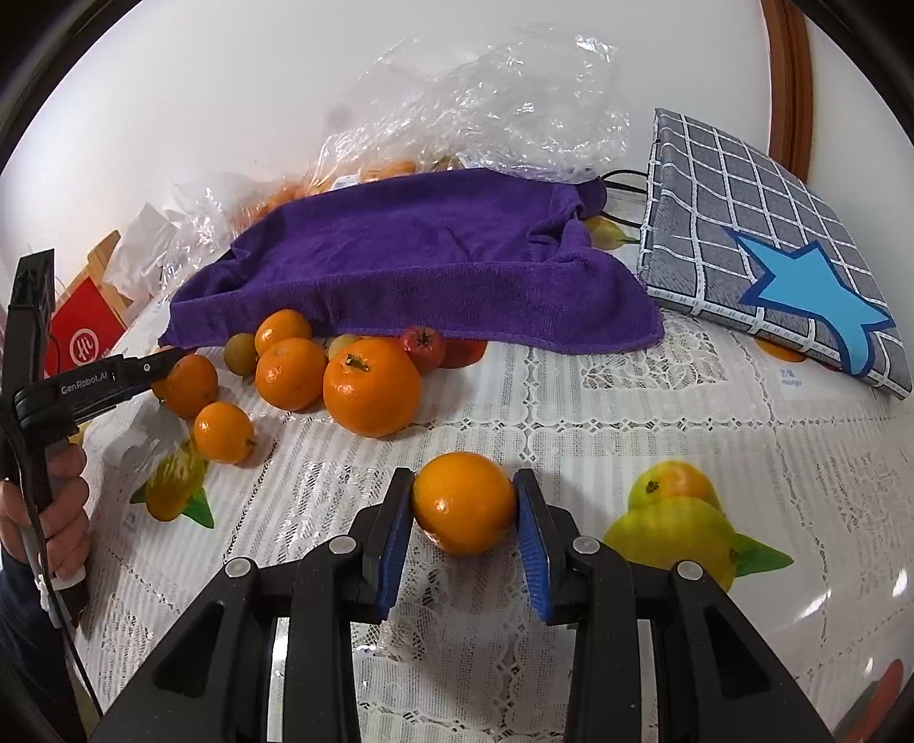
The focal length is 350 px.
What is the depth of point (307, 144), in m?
0.433
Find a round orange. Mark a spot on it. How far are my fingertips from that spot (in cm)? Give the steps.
Where the fingertips would meet: pixel (466, 486), depth ≈ 12.9 cm
Round orange: pixel (464, 504), depth ≈ 9.8 cm
Ahead = object depth − fingertip depth = 9.8 − 12.9 = -3.1 cm
Right of the fingertips ≈ -0.1 cm
Down from the fingertips ≈ -0.3 cm
Straight-line distance = √(ahead² + right² + down²) = √((-3.1)² + (-0.1)² + (-0.3)²) = 3.1 cm
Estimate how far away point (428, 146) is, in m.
0.363
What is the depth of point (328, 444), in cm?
15.4
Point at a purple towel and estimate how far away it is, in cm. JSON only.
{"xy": [468, 254], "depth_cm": 23.5}
